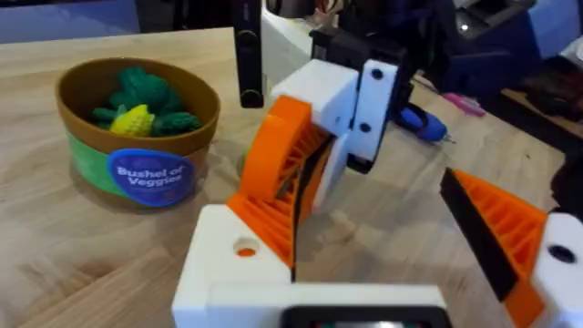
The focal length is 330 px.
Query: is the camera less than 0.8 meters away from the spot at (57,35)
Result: no
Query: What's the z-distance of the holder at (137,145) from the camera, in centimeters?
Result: 25.7 centimeters
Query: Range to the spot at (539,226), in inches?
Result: 4.8 inches
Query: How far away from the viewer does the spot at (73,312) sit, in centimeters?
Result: 23.9 centimeters
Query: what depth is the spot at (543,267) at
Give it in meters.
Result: 0.107 meters
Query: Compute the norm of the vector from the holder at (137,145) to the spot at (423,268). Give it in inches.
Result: 12.7 inches
